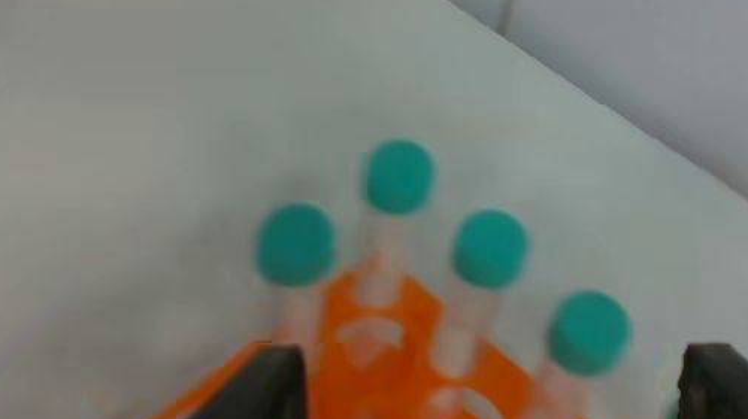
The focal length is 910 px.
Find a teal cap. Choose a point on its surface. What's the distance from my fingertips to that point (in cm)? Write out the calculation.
Where the fingertips would meet: pixel (484, 403), depth ≈ 12.0 cm
Teal cap: pixel (490, 249), depth ≈ 23.8 cm
Forward = object depth - fingertip depth = 23.8 - 12.0 = 11.8 cm
Right of the fingertips ≈ 0.4 cm
Down from the fingertips ≈ -1.1 cm
Distance = √(forward² + right² + down²) = √(11.8² + 0.4² + (-1.1)²) = 11.9 cm
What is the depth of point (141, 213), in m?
0.37
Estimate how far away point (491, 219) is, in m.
0.24
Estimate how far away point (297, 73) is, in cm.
43.5
